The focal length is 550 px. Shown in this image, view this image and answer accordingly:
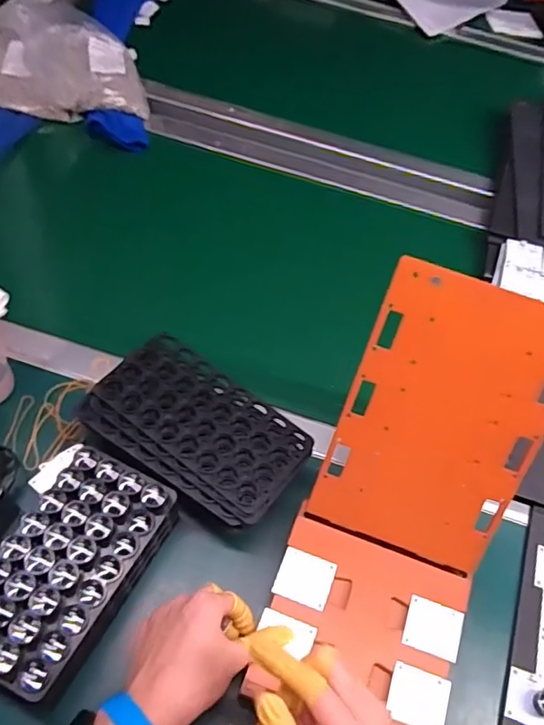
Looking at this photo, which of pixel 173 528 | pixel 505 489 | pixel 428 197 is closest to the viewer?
pixel 505 489

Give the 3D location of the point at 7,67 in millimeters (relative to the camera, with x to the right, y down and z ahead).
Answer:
(-379, -399, 877)

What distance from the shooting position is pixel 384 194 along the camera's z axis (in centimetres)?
85.3

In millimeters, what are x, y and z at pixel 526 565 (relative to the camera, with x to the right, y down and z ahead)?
(254, 211, 519)

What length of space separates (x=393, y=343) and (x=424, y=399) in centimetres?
5.3

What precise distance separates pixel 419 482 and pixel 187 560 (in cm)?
23.0

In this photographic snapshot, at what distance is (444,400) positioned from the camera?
458 millimetres

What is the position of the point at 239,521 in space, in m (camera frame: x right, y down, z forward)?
(-0.028, 0.148, 0.464)

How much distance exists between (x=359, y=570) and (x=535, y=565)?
18.8cm

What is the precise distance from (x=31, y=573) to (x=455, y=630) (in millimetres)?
359

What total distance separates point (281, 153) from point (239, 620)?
2.177 feet

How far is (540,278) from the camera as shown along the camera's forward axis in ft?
2.413

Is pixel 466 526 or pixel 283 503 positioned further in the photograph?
pixel 283 503

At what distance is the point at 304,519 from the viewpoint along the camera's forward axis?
1.619ft

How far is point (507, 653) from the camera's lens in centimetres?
46.3

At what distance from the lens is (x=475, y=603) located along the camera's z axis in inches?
19.68

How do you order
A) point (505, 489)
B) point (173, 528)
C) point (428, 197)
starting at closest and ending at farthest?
point (505, 489) → point (173, 528) → point (428, 197)

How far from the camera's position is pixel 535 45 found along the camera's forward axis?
3.747ft

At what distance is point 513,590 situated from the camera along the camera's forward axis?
19.77 inches

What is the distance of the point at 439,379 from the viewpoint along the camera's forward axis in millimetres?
457

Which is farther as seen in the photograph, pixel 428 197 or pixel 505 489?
pixel 428 197

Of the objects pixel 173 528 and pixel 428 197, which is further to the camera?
pixel 428 197

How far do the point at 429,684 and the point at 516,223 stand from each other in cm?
61.2
